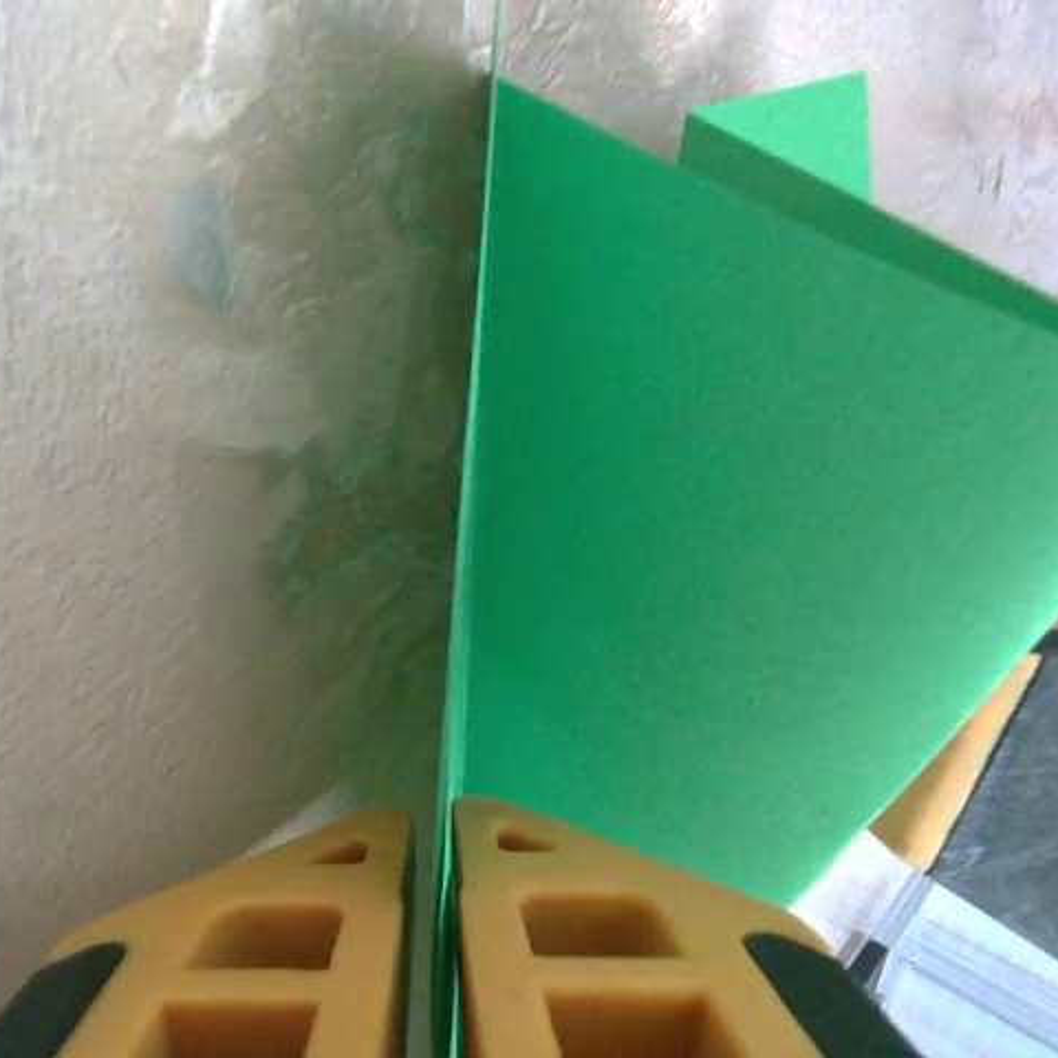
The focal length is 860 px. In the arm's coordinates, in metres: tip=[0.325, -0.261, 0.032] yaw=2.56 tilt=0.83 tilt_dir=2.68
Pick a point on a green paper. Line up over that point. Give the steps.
Green paper: pixel (803, 463)
Where the gripper would land: (332, 776)
Error right in the picture ~ 0.034 m
Error up in the picture ~ 0.040 m
Picture right, in the arm's axes = (cos(yaw), sin(yaw)) = (cos(2.56), sin(2.56)) = (-0.836, 0.549)
Picture up, in the arm's axes = (-sin(yaw), cos(yaw)) = (-0.549, -0.836)
Move = error right * picture right + error up * picture up = 0.034 * (-0.836, 0.549) + 0.040 * (-0.549, -0.836) = (-0.050, -0.015) m
Target = tip + move = (0.325, -0.261) + (-0.050, -0.015) = (0.275, -0.276) m
Length of the move = sqrt((-0.050)**2 + (-0.015)**2) = 0.052 m
Lined up to begin with (within 0.02 m)? 0.052 >= 0.02, so no
